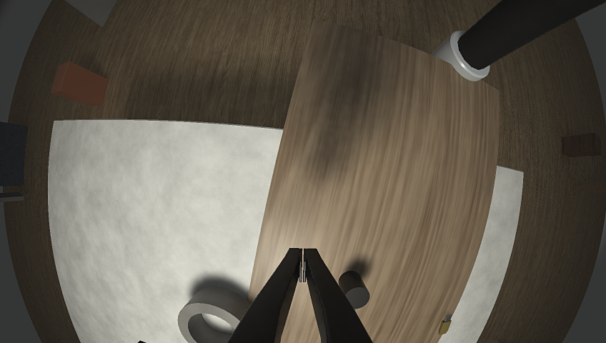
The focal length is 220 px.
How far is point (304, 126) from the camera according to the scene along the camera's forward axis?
0.887 feet

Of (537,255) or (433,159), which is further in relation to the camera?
(537,255)

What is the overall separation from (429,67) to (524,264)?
1758 millimetres

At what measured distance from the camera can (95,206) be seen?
27.5 centimetres

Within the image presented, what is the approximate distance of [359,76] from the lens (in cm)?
27.1

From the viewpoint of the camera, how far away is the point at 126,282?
0.273 m

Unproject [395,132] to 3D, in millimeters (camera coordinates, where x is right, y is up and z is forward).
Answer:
(121, 51, 269)

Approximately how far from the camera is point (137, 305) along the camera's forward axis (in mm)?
273

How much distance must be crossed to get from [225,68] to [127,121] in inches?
31.46

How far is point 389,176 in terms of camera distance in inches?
10.59

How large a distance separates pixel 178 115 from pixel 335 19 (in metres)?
0.933

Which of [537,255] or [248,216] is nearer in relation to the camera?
[248,216]

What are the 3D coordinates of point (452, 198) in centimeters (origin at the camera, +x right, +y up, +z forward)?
(21.6, -3.9, 26.8)

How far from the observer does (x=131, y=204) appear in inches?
10.81

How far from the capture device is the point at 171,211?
0.274 metres

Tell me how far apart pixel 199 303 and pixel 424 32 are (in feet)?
4.733

